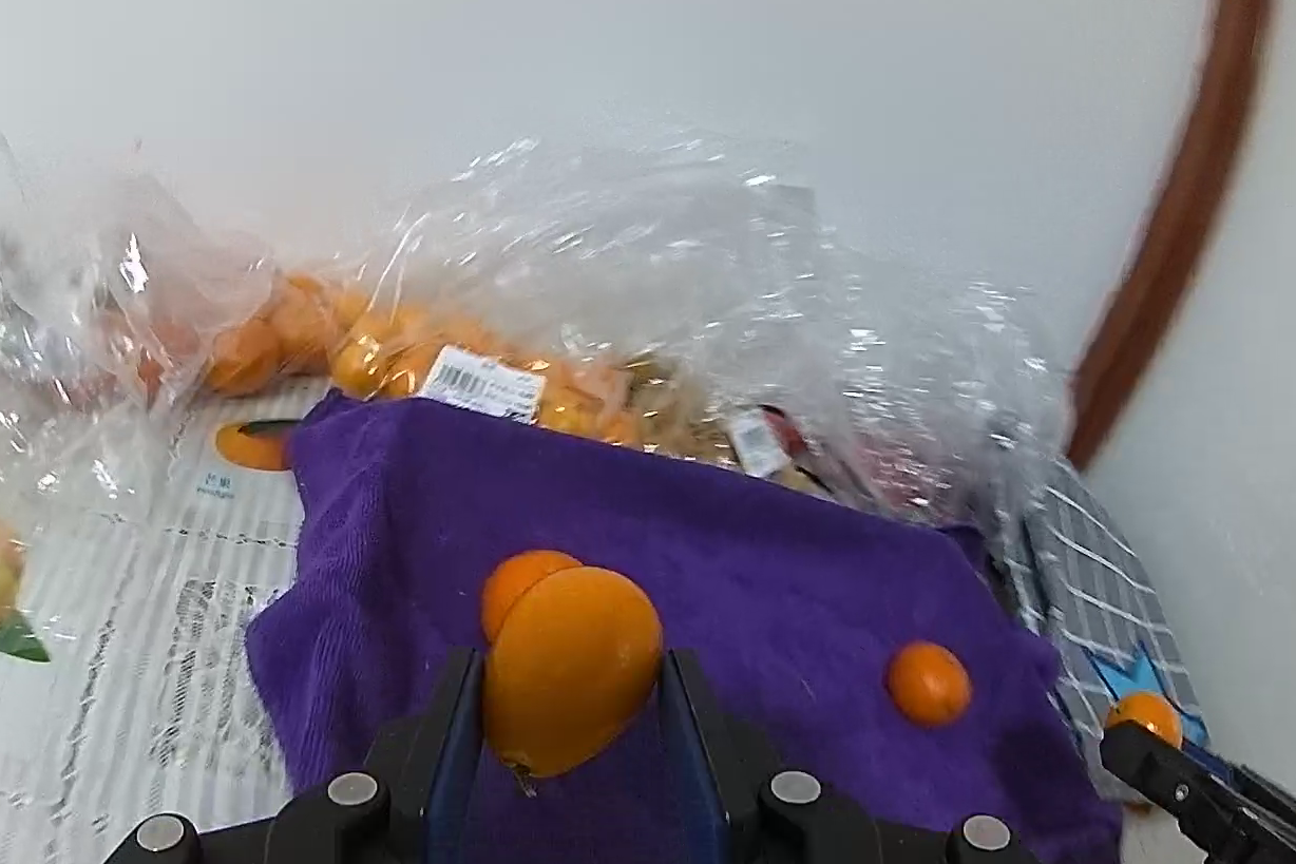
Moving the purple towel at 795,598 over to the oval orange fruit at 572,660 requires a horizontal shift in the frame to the left.
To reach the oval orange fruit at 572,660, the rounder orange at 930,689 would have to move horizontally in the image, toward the left.
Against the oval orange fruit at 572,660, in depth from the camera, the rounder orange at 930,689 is farther.
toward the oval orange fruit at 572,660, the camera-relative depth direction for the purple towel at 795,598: closer
